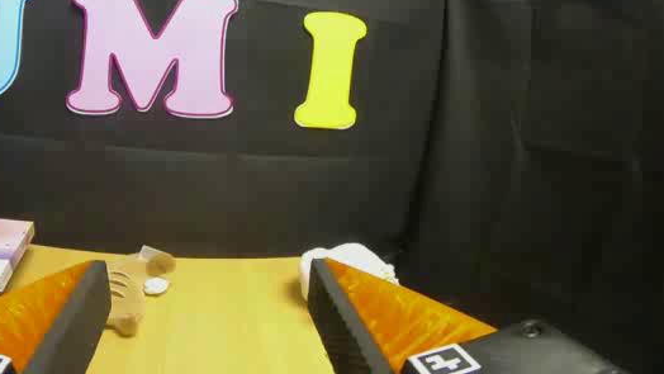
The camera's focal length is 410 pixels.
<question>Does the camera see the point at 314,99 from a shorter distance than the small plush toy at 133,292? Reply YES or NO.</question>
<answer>NO</answer>
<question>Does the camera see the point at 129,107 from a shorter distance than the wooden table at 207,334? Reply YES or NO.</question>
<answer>NO</answer>
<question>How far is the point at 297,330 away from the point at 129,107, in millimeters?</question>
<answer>~594 millimeters</answer>
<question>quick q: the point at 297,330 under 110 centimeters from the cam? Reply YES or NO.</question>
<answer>YES</answer>
